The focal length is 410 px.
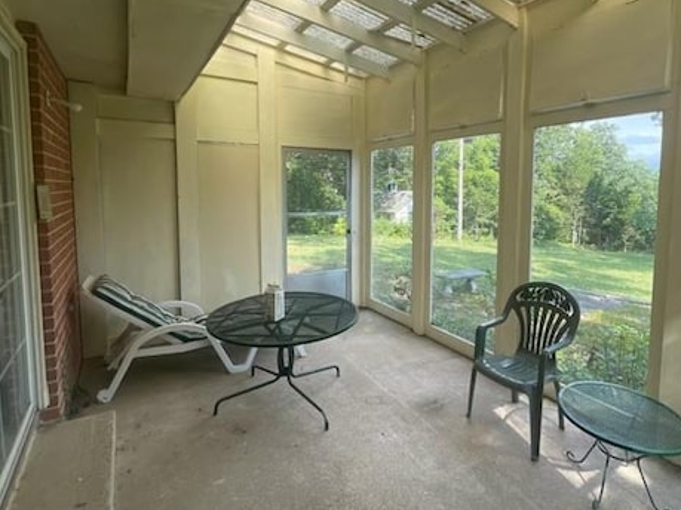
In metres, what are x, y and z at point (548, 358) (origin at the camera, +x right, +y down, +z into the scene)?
(1.18, 0.58, 2.27)

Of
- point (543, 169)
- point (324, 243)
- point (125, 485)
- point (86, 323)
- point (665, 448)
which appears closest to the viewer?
point (665, 448)

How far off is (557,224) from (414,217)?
151 cm

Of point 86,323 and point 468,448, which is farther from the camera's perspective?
point 86,323

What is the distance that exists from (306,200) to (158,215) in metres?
1.43

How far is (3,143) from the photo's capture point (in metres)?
2.21

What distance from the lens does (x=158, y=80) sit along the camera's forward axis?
3.08 m

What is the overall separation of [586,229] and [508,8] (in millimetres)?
1577

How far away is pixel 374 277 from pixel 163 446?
9.31ft

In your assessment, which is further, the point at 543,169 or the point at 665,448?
the point at 543,169

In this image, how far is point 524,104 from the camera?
269 centimetres

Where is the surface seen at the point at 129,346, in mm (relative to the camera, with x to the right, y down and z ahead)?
(-1517, 646, 3319)

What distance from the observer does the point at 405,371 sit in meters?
3.30

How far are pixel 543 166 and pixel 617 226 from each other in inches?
25.0

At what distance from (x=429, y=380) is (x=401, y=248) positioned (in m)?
1.58

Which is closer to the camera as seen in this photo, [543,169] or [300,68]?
[543,169]

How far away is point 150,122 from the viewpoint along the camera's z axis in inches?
152

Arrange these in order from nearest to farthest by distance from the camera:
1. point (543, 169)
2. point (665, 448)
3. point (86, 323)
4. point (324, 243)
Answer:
point (665, 448) → point (543, 169) → point (86, 323) → point (324, 243)

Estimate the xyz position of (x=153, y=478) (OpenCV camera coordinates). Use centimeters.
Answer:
(-90, 108, 227)

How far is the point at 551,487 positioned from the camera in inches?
79.1

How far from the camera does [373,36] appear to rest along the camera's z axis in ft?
10.8

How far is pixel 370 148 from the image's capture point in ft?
15.1

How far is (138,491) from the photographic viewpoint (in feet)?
7.16
